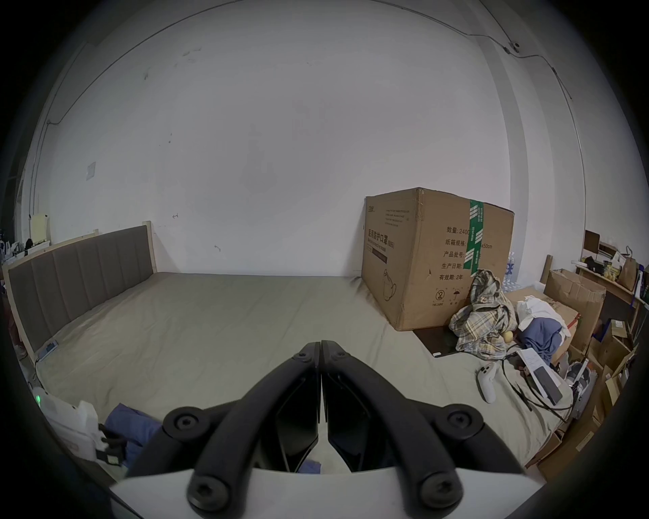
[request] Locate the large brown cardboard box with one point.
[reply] (431, 260)
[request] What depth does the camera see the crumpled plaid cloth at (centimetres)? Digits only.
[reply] 47.0
